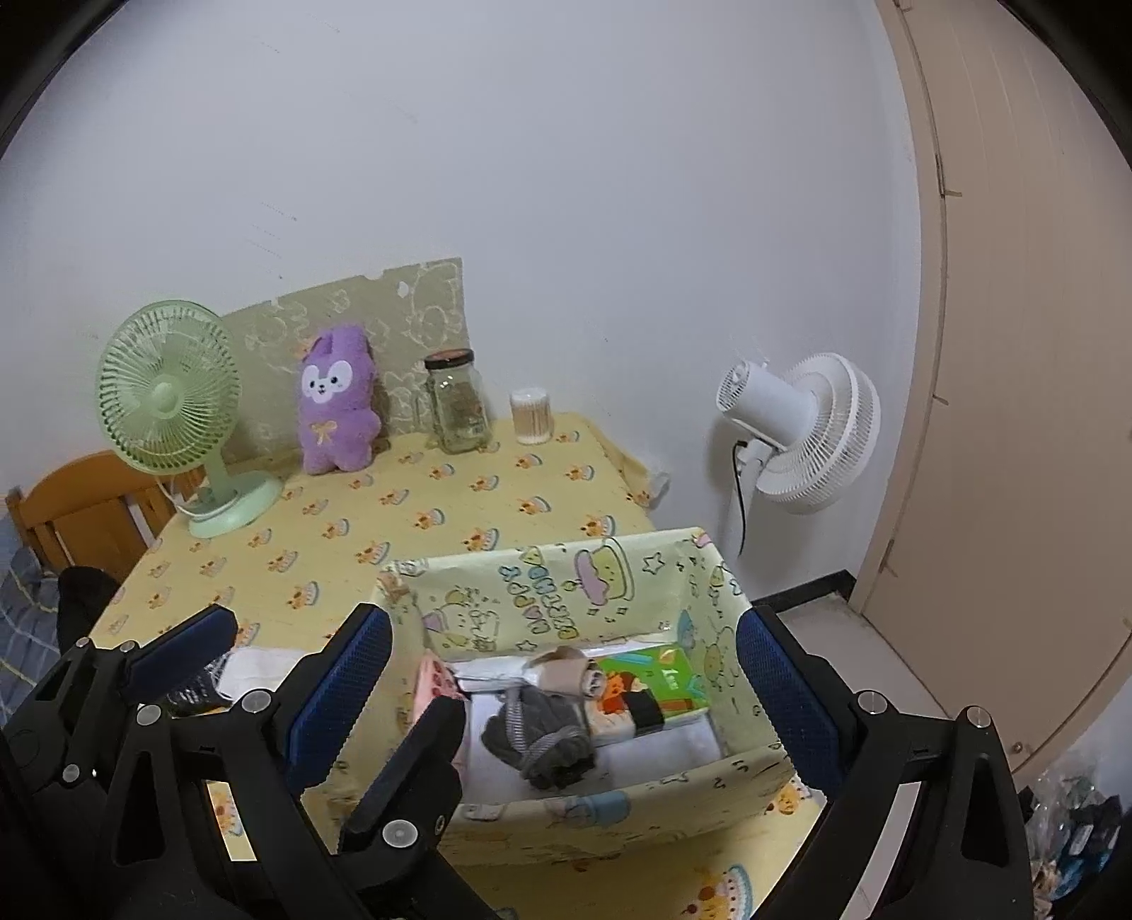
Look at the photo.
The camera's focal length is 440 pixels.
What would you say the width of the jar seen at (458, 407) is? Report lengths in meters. approximately 0.073 m
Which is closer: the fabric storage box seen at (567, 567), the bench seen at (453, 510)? the fabric storage box
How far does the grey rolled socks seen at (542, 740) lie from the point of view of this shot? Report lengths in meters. approximately 0.195 m
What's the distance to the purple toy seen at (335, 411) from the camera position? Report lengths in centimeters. approximately 55.9 cm
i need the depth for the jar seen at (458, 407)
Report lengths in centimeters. approximately 58.6 cm
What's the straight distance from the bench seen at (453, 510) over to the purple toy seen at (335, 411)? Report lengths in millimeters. approximately 257 mm
